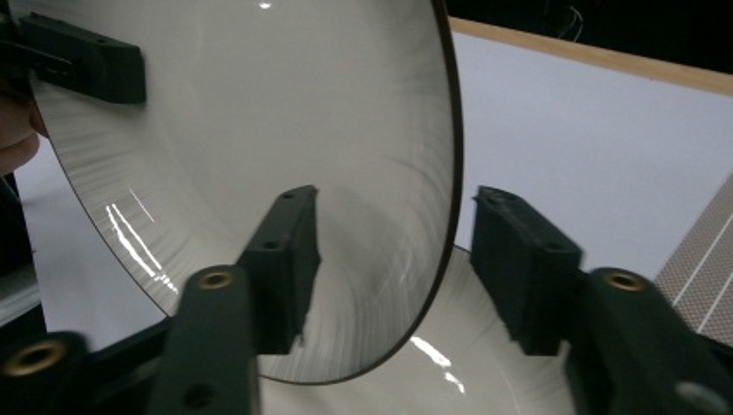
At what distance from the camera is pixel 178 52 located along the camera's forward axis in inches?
5.71

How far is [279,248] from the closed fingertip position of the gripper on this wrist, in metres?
0.048

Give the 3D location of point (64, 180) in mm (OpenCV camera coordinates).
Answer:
(-247, -22, 305)

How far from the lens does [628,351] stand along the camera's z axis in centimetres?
5.3

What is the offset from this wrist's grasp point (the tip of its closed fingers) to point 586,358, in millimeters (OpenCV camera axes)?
(31, 21, -45)

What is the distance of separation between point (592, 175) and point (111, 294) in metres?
0.318

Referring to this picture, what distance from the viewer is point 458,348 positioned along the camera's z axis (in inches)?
6.68

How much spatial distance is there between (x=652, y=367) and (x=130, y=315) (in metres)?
0.233

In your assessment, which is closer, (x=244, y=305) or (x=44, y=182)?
(x=244, y=305)

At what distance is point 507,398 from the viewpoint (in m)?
0.151

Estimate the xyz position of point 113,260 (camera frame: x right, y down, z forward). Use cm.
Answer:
(-16.1, 3.4, 23.8)

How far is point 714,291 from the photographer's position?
187mm

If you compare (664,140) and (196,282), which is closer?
(196,282)

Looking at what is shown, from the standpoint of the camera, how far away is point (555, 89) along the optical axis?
354 mm

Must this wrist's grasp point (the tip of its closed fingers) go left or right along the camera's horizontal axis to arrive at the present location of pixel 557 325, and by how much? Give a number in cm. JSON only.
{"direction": "right", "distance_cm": 3.0}

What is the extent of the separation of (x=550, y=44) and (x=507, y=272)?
0.462 m

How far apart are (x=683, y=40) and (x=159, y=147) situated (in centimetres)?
166.0

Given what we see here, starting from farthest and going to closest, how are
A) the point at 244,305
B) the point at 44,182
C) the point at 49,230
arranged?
the point at 44,182
the point at 49,230
the point at 244,305

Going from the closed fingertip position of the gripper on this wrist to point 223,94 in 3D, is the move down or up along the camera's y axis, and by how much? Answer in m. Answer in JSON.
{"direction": "up", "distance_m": 0.050}

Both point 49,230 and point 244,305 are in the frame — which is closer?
point 244,305

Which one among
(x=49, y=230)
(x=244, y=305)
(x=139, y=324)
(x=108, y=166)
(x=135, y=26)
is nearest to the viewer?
(x=244, y=305)

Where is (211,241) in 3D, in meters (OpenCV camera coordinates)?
(-0.070, 0.015, 0.171)

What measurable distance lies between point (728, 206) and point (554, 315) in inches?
9.37

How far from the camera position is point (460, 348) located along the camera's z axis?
0.169 meters

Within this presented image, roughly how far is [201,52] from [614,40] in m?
1.776

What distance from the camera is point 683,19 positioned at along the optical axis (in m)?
1.218

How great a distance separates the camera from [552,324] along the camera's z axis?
75 mm
